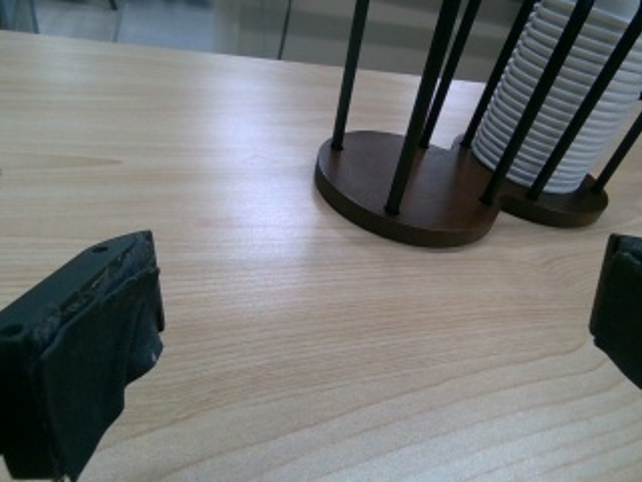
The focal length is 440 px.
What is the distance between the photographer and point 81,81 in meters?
0.292

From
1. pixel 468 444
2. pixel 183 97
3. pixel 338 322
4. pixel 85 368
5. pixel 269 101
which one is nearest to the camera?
pixel 85 368

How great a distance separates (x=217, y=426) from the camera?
0.418 feet

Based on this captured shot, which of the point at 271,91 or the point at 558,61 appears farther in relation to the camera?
the point at 271,91

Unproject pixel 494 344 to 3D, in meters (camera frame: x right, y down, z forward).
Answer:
(0.070, 0.042, 0.174)

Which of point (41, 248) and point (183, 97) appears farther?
point (183, 97)

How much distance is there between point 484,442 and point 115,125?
24.6cm

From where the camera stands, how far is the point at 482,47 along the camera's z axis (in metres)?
1.699

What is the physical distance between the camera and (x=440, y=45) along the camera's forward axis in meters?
0.166

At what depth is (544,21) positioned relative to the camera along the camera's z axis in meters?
0.235

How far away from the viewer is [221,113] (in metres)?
0.295

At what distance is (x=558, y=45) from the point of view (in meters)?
0.194

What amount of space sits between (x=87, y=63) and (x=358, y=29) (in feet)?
0.702

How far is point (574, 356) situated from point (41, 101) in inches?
12.30

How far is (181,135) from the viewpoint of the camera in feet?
0.854

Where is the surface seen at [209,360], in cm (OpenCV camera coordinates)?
(-3.7, 3.9, 14.4)

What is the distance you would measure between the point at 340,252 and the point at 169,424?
10.5 cm
